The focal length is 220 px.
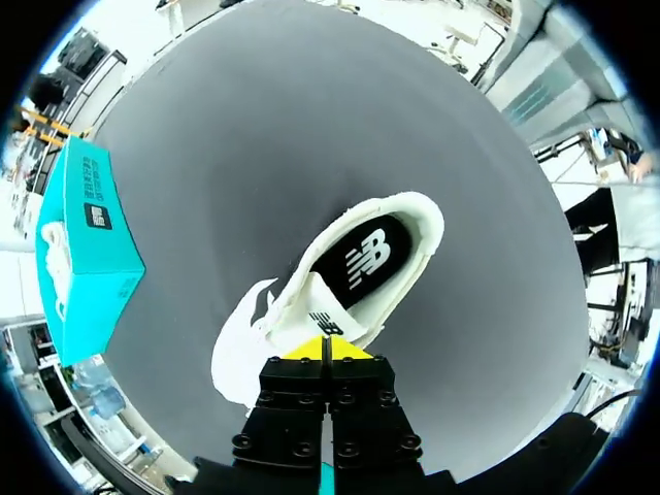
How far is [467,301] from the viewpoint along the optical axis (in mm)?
241

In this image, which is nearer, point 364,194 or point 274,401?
point 274,401

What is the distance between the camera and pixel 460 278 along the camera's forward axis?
24.3 centimetres

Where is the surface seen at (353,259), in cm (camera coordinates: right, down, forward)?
(2.4, 0.6, 20.6)

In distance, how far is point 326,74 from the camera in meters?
0.259

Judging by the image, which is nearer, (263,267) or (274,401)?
(274,401)

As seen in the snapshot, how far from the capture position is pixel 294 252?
0.247 meters

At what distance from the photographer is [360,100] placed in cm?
25.5

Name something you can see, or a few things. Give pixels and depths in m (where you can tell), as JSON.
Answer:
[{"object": "shoe", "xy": [418, 232]}, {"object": "black insole", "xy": [361, 263], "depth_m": 0.205}]

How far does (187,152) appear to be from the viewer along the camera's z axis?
0.257 meters

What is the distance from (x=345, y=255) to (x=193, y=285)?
20.4 cm

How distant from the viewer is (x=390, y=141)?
252mm

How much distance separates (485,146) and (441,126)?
0.273ft

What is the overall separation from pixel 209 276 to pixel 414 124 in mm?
345

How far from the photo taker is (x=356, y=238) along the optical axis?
205mm

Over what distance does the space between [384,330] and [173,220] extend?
31.9cm

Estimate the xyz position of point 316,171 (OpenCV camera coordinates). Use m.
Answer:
(-0.015, -0.098, 0.251)

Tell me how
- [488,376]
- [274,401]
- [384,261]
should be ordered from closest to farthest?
[274,401] → [384,261] → [488,376]
